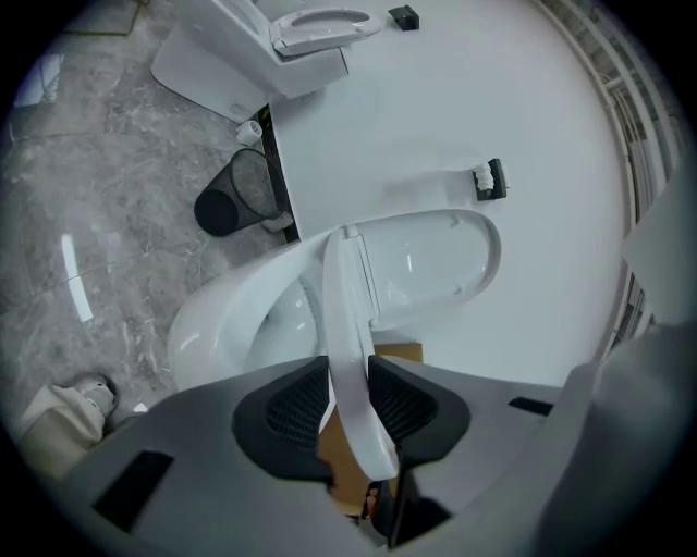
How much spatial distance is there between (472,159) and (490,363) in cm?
117.3

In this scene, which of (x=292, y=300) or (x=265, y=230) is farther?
(x=265, y=230)

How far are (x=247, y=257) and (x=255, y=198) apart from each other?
1.064ft

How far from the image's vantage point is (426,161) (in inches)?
23.77

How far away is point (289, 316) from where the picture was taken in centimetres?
49.6

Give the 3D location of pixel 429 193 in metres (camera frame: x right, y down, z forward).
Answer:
(0.367, -0.387, 0.647)

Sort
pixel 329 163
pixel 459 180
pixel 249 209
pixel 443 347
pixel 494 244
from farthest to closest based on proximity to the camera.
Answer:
pixel 443 347, pixel 329 163, pixel 459 180, pixel 494 244, pixel 249 209

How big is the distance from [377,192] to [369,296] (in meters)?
0.495

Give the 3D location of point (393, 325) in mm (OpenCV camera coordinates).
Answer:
(163, 169, 565)

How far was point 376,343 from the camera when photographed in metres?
0.975

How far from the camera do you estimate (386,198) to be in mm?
710

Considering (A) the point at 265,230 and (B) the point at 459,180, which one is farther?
(A) the point at 265,230

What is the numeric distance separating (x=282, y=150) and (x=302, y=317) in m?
0.918

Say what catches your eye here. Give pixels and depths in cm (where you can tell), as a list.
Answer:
- bowl (217, 316)
- seat (345, 326)
- lid (436, 256): 52.4 cm

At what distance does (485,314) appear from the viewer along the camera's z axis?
727 mm

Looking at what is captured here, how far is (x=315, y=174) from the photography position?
76.1cm

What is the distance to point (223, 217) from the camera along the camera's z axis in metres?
0.500

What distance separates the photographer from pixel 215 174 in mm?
514
